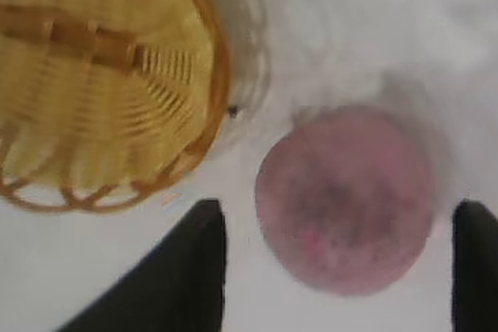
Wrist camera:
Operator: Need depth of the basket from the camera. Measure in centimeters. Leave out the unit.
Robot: 27.7
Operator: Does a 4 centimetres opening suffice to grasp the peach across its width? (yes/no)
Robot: No
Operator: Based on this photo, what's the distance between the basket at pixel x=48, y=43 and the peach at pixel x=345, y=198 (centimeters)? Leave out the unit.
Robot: 14.2
